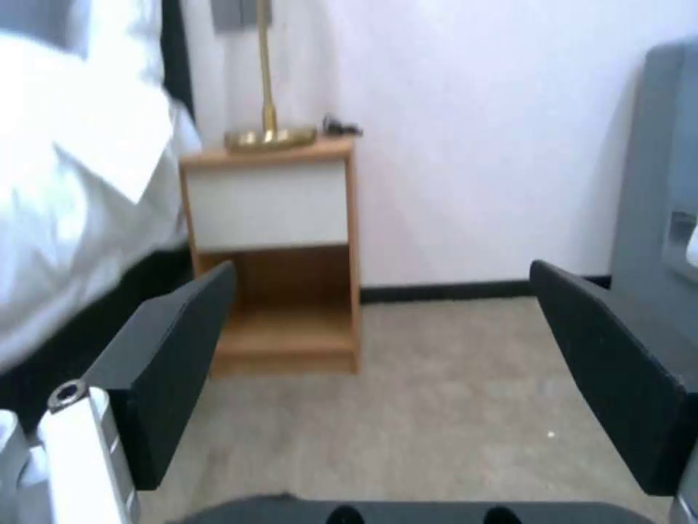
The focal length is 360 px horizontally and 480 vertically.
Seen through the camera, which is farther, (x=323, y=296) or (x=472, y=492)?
(x=323, y=296)

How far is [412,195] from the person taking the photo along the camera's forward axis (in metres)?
1.111

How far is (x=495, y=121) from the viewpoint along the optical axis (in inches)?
41.14

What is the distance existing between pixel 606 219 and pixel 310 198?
3.110 feet

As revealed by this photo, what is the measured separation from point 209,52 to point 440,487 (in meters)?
1.027

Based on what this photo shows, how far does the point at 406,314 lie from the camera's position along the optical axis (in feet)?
3.741

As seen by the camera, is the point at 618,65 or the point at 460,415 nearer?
the point at 460,415

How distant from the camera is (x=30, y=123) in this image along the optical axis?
0.491 metres

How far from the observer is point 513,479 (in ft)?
2.131

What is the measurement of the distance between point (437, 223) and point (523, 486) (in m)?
0.636

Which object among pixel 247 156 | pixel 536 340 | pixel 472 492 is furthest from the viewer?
pixel 536 340

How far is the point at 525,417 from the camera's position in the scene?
76.6cm

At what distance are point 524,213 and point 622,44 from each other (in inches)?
16.46

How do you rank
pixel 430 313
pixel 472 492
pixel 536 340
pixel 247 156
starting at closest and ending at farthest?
1. pixel 472 492
2. pixel 247 156
3. pixel 536 340
4. pixel 430 313

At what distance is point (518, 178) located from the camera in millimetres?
1085

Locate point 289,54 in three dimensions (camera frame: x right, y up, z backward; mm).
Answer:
(-180, 452, -1023)

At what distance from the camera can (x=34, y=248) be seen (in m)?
0.454

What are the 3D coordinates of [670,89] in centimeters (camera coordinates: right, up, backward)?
(79.8, 32.5, -88.1)

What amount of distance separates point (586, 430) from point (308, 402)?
0.598m

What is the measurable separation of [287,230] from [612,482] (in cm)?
73.1

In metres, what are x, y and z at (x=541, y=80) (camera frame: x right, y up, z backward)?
(0.544, 0.393, -1.010)

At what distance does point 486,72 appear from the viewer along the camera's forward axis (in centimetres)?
101.1

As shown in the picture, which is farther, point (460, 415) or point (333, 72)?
point (333, 72)
